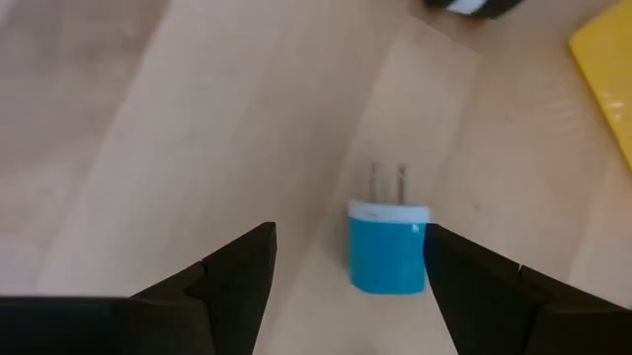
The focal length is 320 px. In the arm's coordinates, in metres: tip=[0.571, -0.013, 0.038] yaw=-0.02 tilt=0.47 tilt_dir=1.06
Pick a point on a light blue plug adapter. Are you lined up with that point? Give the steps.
Light blue plug adapter: at (388, 249)
Spot straight below the gripper: (323, 227)
Error right in the picture ≈ 0.018 m
Error up in the picture ≈ -0.007 m
Picture right, in the arm's axes = (cos(yaw), sin(yaw)) = (cos(-0.02), sin(-0.02)) = (1.000, -0.020)
Picture up, in the arm's axes = (-sin(yaw), cos(yaw)) = (0.020, 1.000)
Move = error right · picture right + error up · picture up = 0.018 · (1.000, -0.020) + (-0.007) · (0.020, 1.000) = (0.018, -0.007) m
Target = tip + move = (0.571, -0.013) + (0.018, -0.007) = (0.589, -0.020) m
Length of the move = √(0.018² + (-0.007)²) = 0.019 m
Lined up (within 0.02 m)? 0.019 < 0.02, so yes
